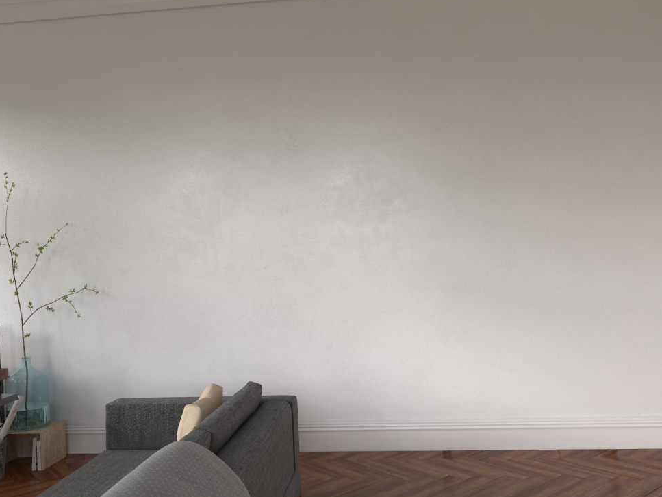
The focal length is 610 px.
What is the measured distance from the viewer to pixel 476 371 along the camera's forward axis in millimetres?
4764

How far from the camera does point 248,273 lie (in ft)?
16.3

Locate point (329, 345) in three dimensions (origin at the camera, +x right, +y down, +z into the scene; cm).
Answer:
(-1, 78, 488)

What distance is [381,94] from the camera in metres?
4.90

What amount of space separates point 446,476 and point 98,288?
315cm

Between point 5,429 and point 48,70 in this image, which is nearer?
point 5,429

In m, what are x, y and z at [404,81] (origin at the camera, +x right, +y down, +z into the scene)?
(0.59, -1.33, 4.88)

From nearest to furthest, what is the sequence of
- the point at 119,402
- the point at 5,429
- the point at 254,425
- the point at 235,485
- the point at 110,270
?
1. the point at 235,485
2. the point at 254,425
3. the point at 119,402
4. the point at 5,429
5. the point at 110,270

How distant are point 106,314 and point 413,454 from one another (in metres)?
2.76

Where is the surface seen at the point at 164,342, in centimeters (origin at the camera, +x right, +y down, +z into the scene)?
(-138, 78, 500)

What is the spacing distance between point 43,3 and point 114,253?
2186 millimetres

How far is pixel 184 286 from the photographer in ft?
16.4

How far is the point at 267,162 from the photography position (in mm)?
4967

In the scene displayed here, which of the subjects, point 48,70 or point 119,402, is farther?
point 48,70

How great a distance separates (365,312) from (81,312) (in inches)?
94.0

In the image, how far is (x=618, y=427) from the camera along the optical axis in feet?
15.2

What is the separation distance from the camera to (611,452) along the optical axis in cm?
455

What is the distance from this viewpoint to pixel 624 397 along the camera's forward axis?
183 inches

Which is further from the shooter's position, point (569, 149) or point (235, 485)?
point (569, 149)

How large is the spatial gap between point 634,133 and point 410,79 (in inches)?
69.5

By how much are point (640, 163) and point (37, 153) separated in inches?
192

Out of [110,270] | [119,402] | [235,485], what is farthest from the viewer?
[110,270]

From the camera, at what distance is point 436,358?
4.79m
